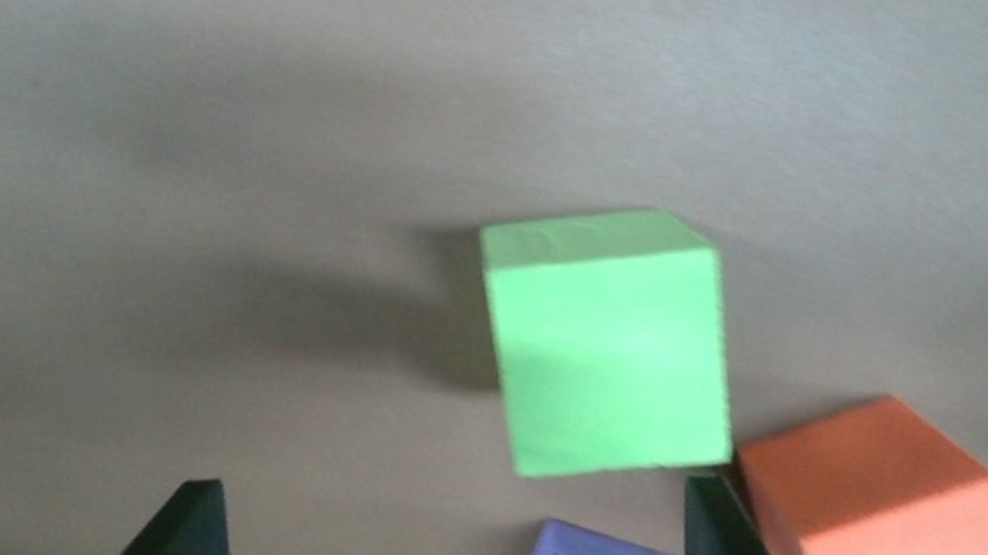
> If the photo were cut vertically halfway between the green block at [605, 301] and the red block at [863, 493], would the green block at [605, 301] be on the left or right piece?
left
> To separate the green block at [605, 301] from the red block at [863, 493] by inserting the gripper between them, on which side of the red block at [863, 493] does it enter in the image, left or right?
left
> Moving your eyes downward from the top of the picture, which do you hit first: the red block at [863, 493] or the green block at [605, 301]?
the green block
